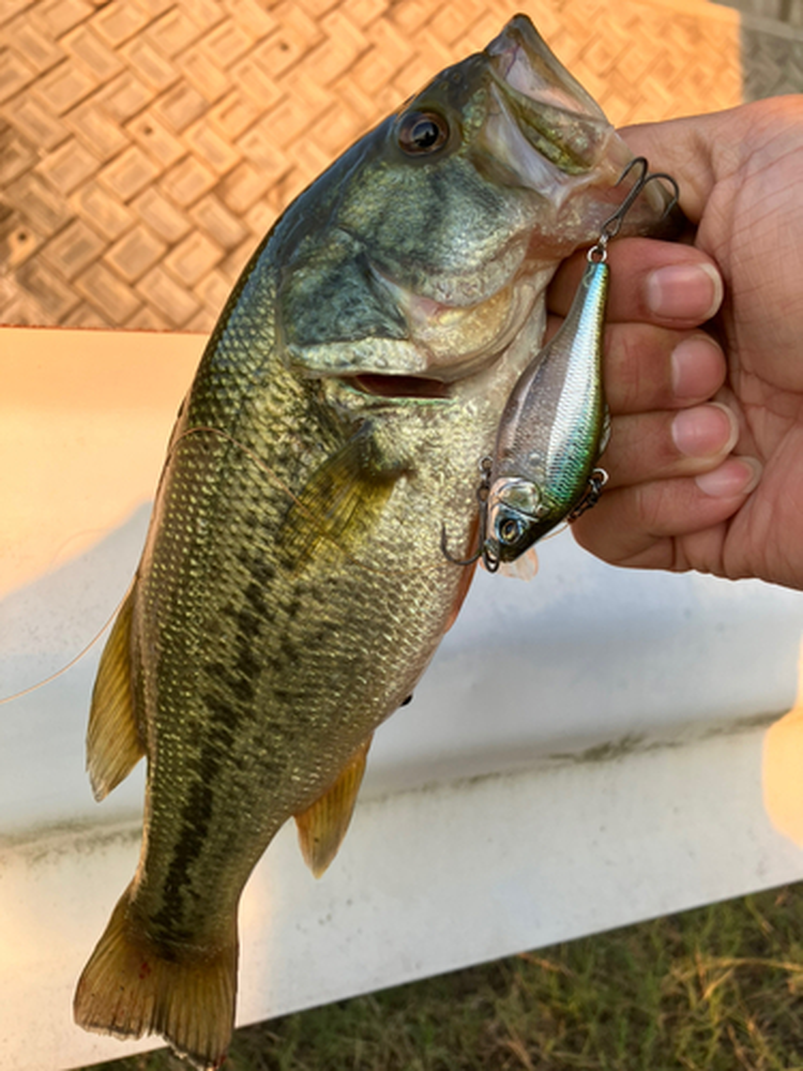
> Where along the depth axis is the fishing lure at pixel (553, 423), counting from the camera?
0.191 meters
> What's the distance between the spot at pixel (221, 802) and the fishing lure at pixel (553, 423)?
0.111 meters
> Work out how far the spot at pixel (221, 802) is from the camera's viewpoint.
0.227 meters
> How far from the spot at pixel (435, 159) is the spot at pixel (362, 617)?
0.091 meters
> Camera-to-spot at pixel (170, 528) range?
0.215 meters
